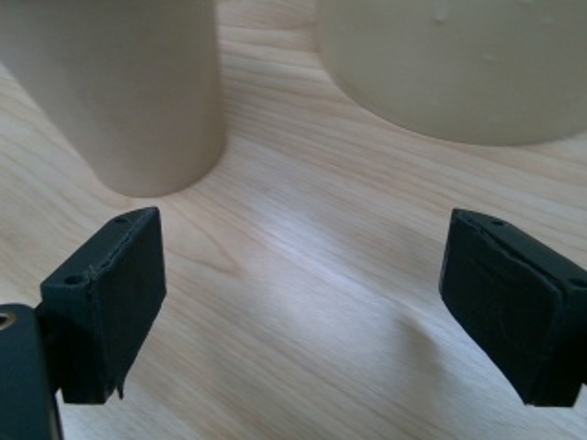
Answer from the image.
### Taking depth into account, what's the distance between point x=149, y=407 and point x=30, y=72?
9.0 cm

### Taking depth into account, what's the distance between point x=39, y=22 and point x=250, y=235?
8.0 cm

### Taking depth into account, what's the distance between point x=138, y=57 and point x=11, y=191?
9.1 cm

